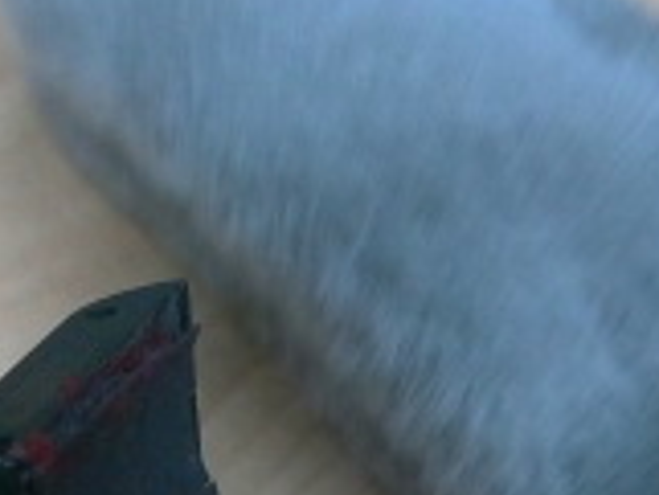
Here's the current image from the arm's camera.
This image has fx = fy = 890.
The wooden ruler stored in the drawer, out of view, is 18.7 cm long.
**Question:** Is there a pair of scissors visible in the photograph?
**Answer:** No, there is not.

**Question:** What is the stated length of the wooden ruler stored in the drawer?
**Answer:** The stated length of the wooden ruler is 18.7 cm.

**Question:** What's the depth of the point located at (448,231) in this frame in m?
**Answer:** The point located at (448,231) sits about 0.134 m away.

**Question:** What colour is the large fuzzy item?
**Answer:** Bluish grey.

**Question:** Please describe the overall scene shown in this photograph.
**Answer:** A large, soft-looking item with a fuzzy, fur-like texture fills much of the view and rests on a pale tan surface. A dark, angular piece with reddish marks, probably part of the gripper, projects into the lower left corner. The image is rather blurry.

